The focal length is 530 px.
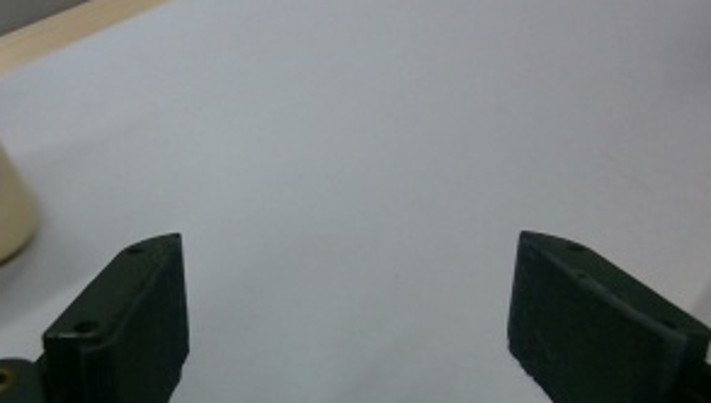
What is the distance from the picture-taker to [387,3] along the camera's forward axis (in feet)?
1.200

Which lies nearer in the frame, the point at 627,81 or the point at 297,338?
the point at 297,338

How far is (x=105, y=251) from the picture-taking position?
213mm

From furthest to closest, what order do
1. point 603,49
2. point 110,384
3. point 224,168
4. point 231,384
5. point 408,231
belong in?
point 603,49
point 224,168
point 408,231
point 231,384
point 110,384

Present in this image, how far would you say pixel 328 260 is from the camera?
213mm

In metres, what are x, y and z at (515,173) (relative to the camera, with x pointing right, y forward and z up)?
(0.073, 0.251, 0.012)

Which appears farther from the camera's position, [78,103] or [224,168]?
[78,103]

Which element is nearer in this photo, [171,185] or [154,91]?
[171,185]

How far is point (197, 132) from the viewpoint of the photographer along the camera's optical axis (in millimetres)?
269

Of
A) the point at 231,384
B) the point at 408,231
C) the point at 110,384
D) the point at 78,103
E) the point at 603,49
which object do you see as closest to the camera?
the point at 110,384

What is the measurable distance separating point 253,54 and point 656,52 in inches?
9.33

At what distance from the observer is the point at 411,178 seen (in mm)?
247

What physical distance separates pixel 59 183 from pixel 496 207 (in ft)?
0.667

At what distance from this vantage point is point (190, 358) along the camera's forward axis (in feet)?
0.590

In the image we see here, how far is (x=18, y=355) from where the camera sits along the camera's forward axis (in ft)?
0.584

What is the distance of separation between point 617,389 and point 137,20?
1.196ft

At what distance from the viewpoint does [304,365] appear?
0.588 ft

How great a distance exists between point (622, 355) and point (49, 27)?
446 mm

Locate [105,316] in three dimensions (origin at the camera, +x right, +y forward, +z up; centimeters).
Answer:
(-3.3, 6.7, -1.5)

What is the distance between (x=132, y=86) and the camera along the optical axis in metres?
0.298

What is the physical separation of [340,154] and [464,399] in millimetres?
130

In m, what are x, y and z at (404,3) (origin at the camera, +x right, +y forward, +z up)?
(0.031, 0.366, 0.133)

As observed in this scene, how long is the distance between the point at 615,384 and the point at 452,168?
181 mm
